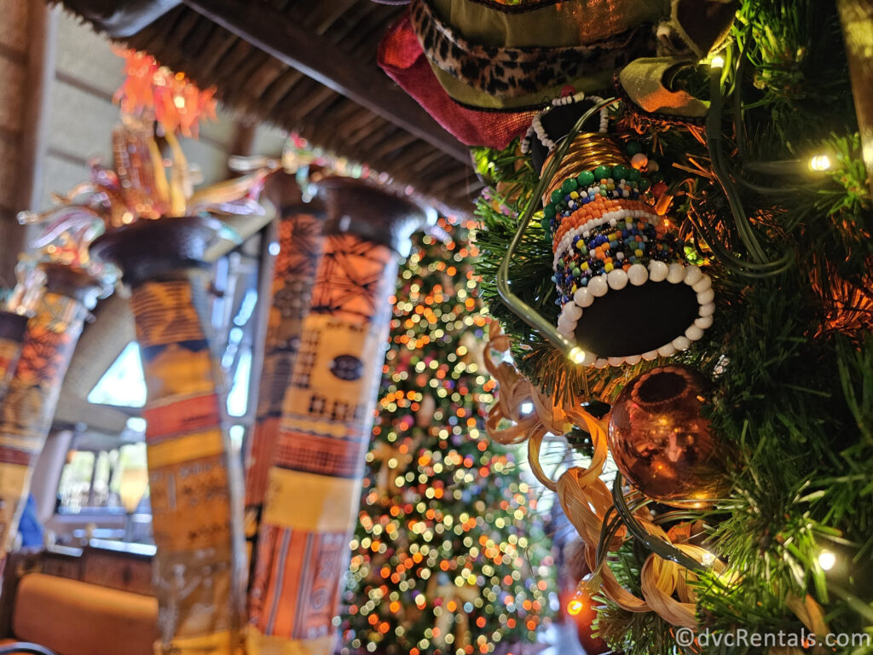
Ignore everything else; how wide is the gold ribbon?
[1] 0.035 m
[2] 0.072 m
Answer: 1
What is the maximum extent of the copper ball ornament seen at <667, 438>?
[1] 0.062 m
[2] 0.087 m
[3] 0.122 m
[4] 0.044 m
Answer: 2
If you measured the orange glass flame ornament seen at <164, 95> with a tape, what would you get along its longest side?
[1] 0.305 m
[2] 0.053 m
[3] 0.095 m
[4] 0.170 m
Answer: 1
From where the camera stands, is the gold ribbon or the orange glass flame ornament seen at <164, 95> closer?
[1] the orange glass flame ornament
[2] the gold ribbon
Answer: 2
